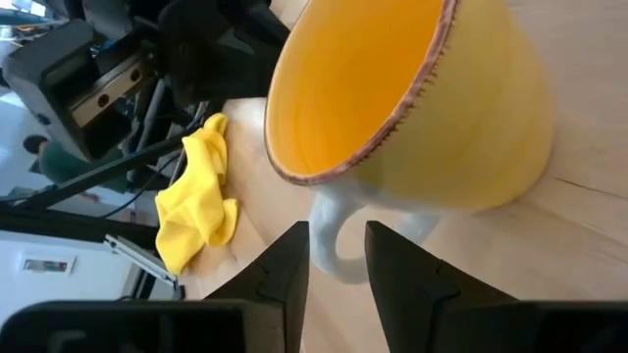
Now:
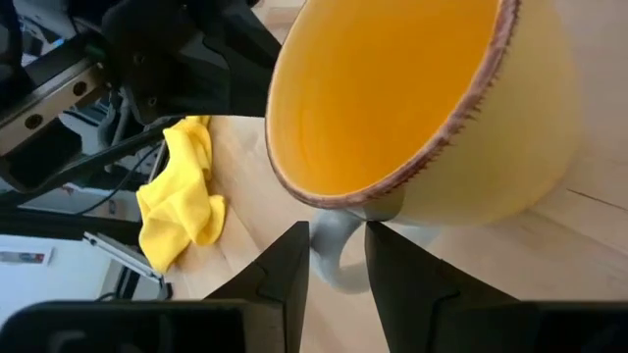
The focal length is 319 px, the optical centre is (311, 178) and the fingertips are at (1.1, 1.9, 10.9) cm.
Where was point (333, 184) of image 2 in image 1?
[325, 165]
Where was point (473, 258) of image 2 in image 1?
[467, 250]
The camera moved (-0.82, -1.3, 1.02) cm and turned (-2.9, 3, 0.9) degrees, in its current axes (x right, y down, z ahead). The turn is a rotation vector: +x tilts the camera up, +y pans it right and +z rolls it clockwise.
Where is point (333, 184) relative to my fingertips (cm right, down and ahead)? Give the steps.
In image 1: (325, 165)
Lens distortion: small
Corrected for the turn = (325, 165) rotated by (2.9, -3, -0.9) degrees = (308, 149)
Disparity in y = 149 − 184 = -35 px
Pixels from centre = 149 − 178 = -29 px
Depth = (focal length × move down − pixels from centre × move ahead) / disparity = (319 × (-1.3) − (-29) × 1.02) / (-35) = (-414.7 − (-29.58)) / (-35) = -385.12 / (-35) = 11.0 cm
Right of the camera = (x − centre x) × depth / focal length = (333 − 311) × 11.0 / 319 = 0.8 cm
Down from the camera = (y − centre y) × depth / focal length = (184 − 178) × 11.0 / 319 = 0.2 cm
From the fingertips = (right, down, depth) − fingertips = (0.8, 0.2, 11.0) − (1.1, 1.9, 10.9) = (-0.3, -1.7, 0.1) cm
Between the fingers? maybe
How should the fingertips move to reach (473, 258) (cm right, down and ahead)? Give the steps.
In image 1: (467, 250)
Lens distortion: small
Corrected for the turn = (467, 250) rotated by (2.9, -3, -0.9) degrees = (446, 229)
Disparity in y = 229 − 258 = -29 px
Pixels from centre = 229 − 178 = 51 px
Depth = (focal length × move down − pixels from centre × move ahead) / disparity = (319 × (-1.3) − 51 × 1.02) / (-29) = (-414.7 − 52.02) / (-29) = -466.72 / (-29) = 16.1 cm
Right of the camera = (x − centre x) × depth / focal length = (473 − 311) × 16.1 / 319 = 8.2 cm
Down from the camera = (y − centre y) × depth / focal length = (258 − 178) × 16.1 / 319 = 4.0 cm
From the fingertips = (right, down, depth) − fingertips = (8.2, 4.0, 16.1) − (1.1, 1.9, 10.9) = (7.1, 2.1, 5.2) cm
Between the fingers? no
